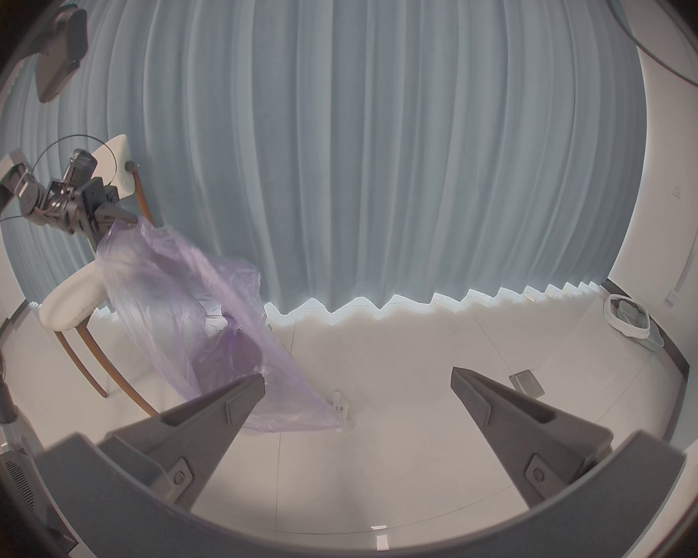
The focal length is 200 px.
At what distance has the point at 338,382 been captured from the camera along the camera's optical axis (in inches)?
23.31

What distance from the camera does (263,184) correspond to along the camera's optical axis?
54.8cm

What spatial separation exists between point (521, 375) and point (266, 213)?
1.01m

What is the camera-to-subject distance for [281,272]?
2.380 ft

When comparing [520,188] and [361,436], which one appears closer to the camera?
[361,436]

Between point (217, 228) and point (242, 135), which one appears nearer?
point (242, 135)

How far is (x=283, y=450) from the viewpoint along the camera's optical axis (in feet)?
1.39

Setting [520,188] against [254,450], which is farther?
[520,188]

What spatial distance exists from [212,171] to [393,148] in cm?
55.6

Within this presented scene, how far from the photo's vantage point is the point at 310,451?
1.393 feet

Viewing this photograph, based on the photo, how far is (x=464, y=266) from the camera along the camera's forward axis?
760 mm

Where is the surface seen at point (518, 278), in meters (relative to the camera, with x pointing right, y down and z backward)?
(0.811, -0.003, -0.785)

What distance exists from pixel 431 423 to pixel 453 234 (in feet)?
2.07

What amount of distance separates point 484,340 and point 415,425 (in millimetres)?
433

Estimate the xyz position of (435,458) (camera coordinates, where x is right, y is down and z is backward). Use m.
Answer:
(0.214, 0.457, -0.382)

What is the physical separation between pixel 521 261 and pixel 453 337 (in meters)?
0.49

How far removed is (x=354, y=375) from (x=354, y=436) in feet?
0.62

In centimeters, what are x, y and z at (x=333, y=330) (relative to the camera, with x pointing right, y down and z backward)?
(-6.2, 20.0, -77.5)

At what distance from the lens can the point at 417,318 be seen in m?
0.80

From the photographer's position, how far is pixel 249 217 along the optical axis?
2.195 feet

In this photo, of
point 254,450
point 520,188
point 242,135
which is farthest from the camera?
point 520,188

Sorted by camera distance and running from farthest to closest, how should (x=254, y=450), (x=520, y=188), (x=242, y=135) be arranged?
(x=520, y=188), (x=242, y=135), (x=254, y=450)

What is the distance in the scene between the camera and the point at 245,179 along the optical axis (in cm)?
57.9
